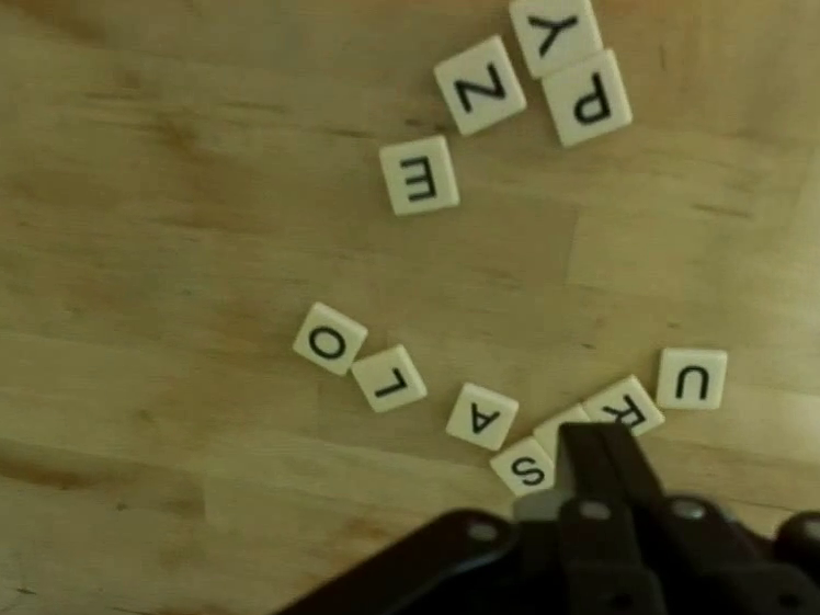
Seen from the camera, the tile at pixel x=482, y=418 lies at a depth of 258 millimetres.
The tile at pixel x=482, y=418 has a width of 19 millimetres.
